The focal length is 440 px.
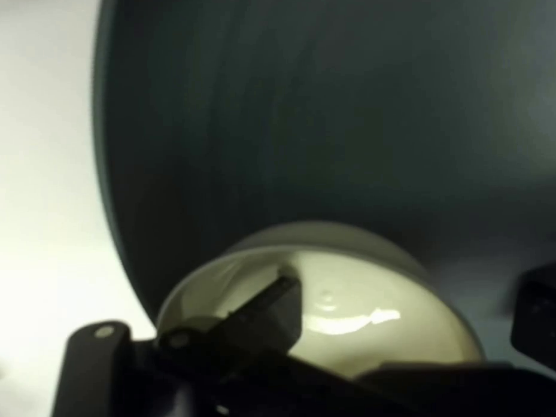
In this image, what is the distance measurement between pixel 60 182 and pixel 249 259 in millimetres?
66

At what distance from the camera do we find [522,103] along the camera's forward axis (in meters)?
0.11

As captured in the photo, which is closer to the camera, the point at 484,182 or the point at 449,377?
the point at 449,377

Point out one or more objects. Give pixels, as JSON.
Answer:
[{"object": "cream bowl", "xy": [355, 303]}]

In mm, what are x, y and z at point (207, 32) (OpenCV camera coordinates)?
(-17, -44, 112)

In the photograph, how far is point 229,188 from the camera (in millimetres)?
139

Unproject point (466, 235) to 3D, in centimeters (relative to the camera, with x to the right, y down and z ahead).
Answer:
(6.0, 0.9, 13.7)

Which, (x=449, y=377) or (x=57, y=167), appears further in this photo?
(x=57, y=167)

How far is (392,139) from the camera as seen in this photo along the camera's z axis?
0.12 metres

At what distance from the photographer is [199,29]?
4.40 inches

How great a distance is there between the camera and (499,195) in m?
0.13

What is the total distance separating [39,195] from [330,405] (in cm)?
12.1

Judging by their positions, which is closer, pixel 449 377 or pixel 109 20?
pixel 449 377

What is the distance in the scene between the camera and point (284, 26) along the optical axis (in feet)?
0.36

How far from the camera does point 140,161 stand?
134 mm

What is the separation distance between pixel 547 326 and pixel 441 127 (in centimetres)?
7.1

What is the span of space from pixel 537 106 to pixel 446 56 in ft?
0.09

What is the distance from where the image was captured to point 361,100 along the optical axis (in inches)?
4.64
